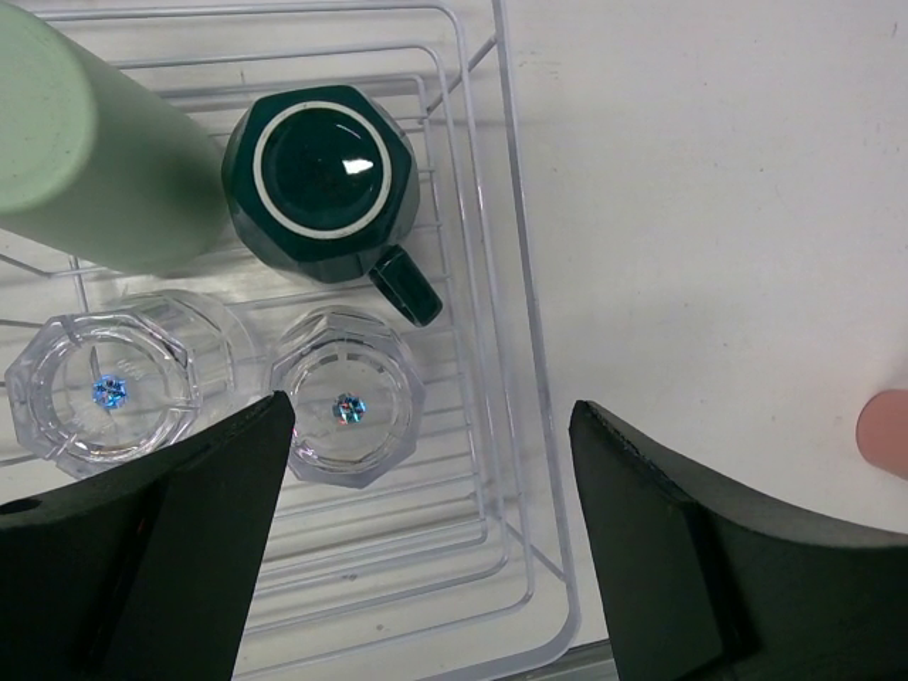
(1) Relative to the dark teal mug, is a leftward gripper move in the camera view a move away from or toward it?
Solution: toward
(2) From the camera's view, the space between the dark teal mug and the salmon-pink tumbler @ (884,417) lies on which side of the salmon-pink tumbler @ (884,417), right or left?
Solution: left
(3) To set a sponge in the opposite half of the image from the pale green tumbler @ (111,176), should the robot put it in the right or left half?
Solution: right
(4) If the camera focused exactly on the dark teal mug, would the salmon-pink tumbler @ (884,417) be blurred because it lies in front of the focus or behind the focus?
Solution: behind the focus
(5) Is it correct to say that the dark teal mug sits nearer to the camera than the salmon-pink tumbler @ (884,417)?
Solution: yes
